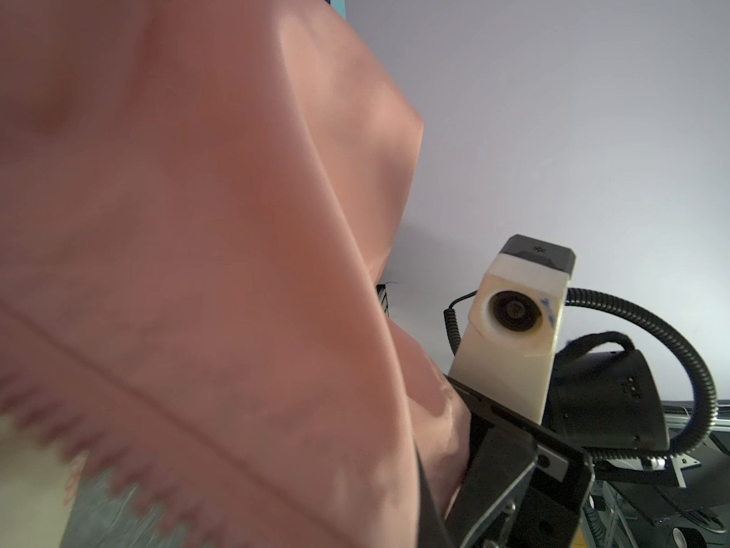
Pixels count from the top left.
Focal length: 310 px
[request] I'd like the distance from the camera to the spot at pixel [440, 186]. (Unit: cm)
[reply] 60.3 cm
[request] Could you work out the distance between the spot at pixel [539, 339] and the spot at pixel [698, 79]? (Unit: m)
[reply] 0.645 m
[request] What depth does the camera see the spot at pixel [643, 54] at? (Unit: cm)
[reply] 46.0 cm
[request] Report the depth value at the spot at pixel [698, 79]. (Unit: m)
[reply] 0.453 m
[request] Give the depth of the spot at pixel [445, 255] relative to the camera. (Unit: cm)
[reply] 65.3 cm
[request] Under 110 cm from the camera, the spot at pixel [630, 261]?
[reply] Yes
